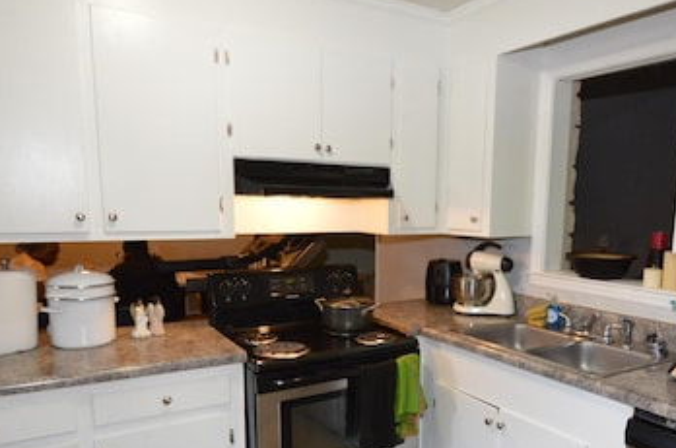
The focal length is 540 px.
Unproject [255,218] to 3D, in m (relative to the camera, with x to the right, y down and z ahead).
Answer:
(-0.38, -0.01, 2.79)

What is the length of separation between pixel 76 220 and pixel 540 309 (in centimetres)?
204

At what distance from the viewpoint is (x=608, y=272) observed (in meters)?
2.41

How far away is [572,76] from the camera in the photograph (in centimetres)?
261

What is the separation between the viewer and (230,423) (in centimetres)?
217

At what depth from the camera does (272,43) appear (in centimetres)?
253

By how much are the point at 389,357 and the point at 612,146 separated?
152 centimetres

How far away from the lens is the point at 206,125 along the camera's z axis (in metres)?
2.42

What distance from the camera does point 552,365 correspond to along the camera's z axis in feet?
6.03

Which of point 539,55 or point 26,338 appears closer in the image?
point 26,338

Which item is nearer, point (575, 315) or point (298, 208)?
point (575, 315)

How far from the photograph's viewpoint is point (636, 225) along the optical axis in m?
2.43

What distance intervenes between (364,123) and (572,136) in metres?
1.10

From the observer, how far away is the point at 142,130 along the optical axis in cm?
232

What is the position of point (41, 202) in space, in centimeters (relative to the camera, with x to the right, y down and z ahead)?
(-106, -6, 220)

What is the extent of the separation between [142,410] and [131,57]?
1.34m

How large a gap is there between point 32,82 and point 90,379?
3.53ft

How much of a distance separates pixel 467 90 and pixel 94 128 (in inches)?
66.2

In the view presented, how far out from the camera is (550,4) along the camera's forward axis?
2.29 meters

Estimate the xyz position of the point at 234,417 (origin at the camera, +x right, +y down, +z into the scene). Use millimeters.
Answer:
(-399, 782, 2178)

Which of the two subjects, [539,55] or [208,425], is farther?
[539,55]
